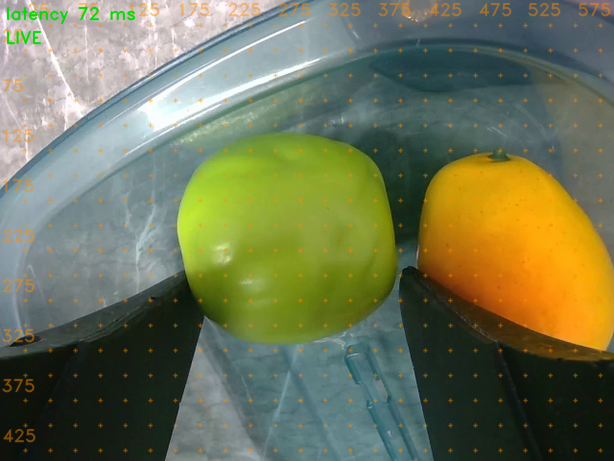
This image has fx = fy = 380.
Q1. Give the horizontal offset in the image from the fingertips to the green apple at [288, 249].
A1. Left: 0.2 cm

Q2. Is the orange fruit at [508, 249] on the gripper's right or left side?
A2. Right

